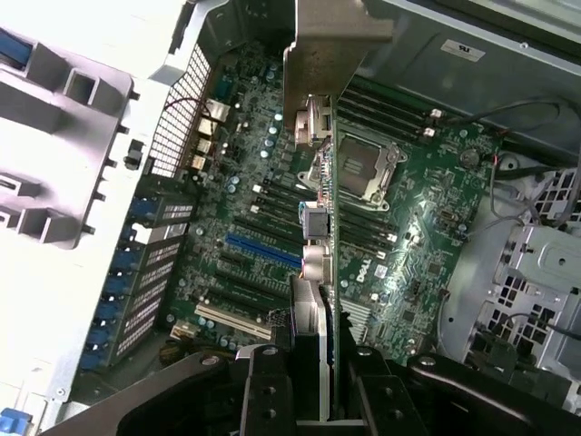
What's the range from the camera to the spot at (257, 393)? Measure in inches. roughly 3.3 inches
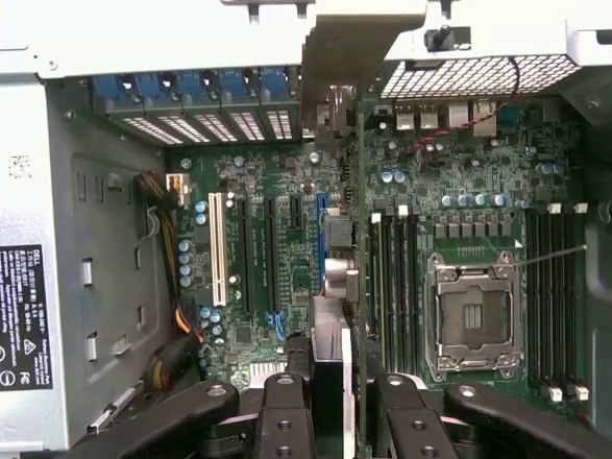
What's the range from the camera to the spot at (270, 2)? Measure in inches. roughly 13.2 inches
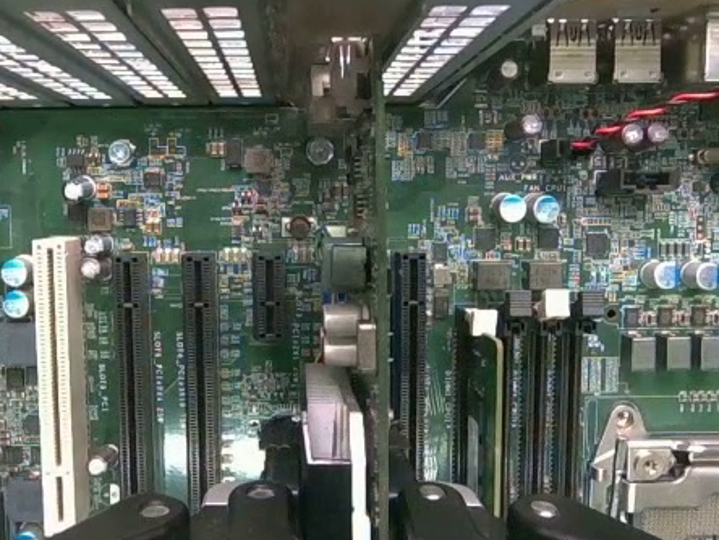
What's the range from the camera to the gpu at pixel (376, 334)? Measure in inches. roughly 4.8 inches
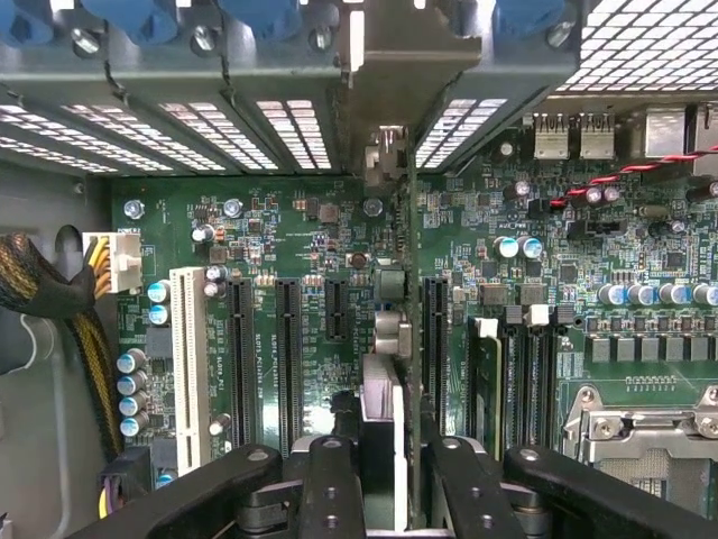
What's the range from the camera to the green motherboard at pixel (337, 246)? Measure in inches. roughly 7.3 inches
